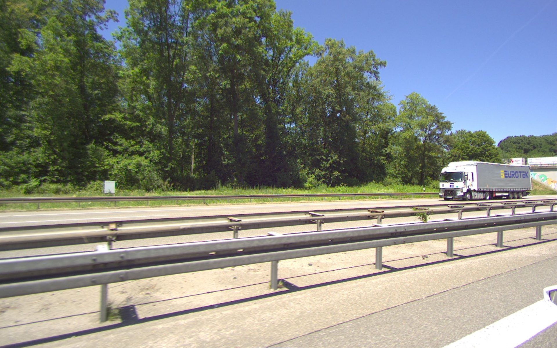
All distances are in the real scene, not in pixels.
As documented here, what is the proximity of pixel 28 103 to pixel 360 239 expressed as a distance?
36794 mm

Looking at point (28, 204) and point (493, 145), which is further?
point (493, 145)

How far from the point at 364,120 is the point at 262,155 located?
20370 millimetres

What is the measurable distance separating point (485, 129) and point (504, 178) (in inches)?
1976

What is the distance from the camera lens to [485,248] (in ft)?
20.6

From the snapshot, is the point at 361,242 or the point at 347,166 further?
the point at 347,166

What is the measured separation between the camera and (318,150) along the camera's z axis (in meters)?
48.0

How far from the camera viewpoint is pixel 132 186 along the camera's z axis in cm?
3235

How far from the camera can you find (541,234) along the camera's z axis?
7.98 meters

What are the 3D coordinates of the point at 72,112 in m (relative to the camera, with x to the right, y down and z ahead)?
(-27.04, -7.92, 37.09)

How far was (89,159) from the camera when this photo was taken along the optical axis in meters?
31.2

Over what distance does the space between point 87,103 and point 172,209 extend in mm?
30395

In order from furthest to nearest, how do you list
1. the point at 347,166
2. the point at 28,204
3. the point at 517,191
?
the point at 347,166 → the point at 517,191 → the point at 28,204

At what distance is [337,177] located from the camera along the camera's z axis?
163ft

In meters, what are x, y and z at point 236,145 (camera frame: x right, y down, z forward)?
(-5.30, -3.51, 34.30)

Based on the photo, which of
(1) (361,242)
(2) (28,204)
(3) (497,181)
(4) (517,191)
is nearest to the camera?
(1) (361,242)

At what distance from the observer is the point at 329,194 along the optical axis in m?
28.3

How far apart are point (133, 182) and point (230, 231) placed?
108ft

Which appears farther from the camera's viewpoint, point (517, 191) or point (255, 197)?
point (517, 191)

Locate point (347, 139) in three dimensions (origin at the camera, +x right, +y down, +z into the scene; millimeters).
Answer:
(11747, -6063, 49955)

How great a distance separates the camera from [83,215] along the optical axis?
12637mm

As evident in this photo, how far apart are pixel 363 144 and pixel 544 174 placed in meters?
55.9

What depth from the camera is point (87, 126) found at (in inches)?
1492
